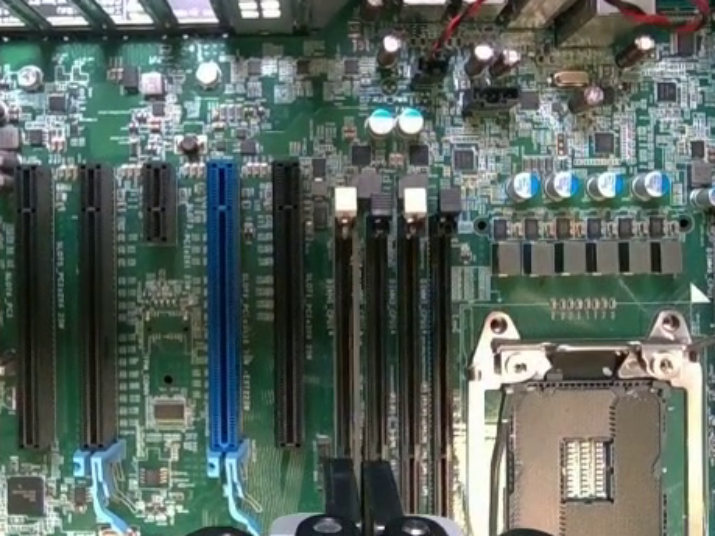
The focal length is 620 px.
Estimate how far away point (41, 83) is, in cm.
20.1
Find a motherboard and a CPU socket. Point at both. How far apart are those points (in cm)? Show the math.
Motherboard: pixel (169, 382), depth: about 20.0 cm
CPU socket: pixel (584, 452), depth: about 19.8 cm
Offset across the image: about 13.7 cm
Depth offset = 20.0 - 19.8 = 0.2 cm
Distance = sqrt(offset across the image^2 + depth offset^2) = sqrt(13.7^2 + 0.2^2) = 13.7 cm
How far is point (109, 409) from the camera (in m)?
0.196
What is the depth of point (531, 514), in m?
0.198
